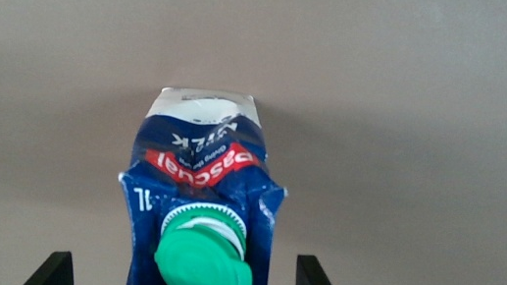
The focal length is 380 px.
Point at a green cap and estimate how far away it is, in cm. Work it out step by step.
Location: (198, 256)
Endpoints: (155, 257), (242, 257)
Size in pixels = 242 - 155 = 87 px
Actual size ≈ 3.0 cm
Depth = focal length · actual size / size in pixels = 380 · 3.0 / 87 = 13.1 cm
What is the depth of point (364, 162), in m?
0.331
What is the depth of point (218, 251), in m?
0.124
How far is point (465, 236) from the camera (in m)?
0.350
